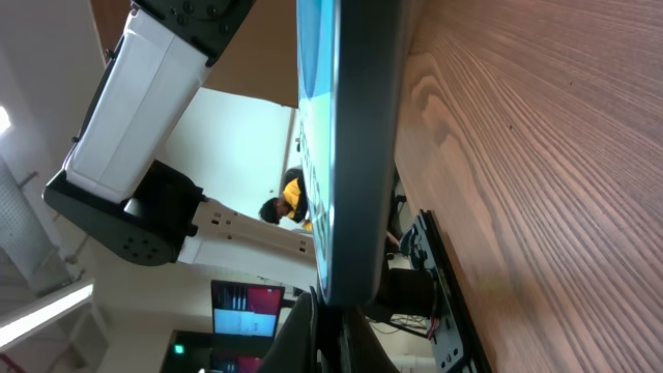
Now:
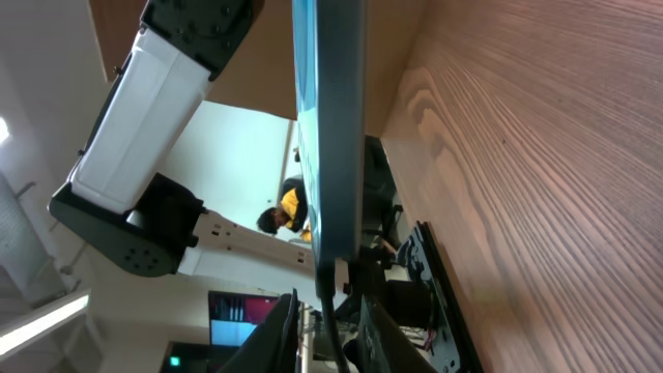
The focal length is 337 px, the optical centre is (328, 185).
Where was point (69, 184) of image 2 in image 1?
[64, 173]
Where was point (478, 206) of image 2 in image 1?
[483, 194]
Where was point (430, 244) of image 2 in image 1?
[433, 232]
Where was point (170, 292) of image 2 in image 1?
[173, 281]
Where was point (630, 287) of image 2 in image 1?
[642, 274]
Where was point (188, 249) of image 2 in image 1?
[187, 238]
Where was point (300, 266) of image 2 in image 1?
[302, 255]
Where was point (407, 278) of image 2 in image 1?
[410, 266]
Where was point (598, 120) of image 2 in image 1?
[611, 103]
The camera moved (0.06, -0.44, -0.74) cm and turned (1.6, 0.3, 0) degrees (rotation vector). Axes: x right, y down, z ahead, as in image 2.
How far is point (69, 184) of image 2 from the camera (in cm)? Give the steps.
In image 1: (64, 173)
Lens distortion: small
With the camera's turn undone = (64, 173) rotated by (-1.6, -0.3, 0) degrees = (61, 182)
Shift in x = 61 - 69 = -8 px, too small to triangulate
Depth by eye ≈ 29.6 cm
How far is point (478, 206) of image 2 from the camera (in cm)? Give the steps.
In image 1: (483, 194)
Lens distortion: small
With the camera's turn undone = (483, 194) rotated by (-1.6, -0.3, 0) degrees = (481, 203)
Shift in x = 481 - 478 = 3 px, too small to triangulate
Depth by eye ≈ 43.5 cm
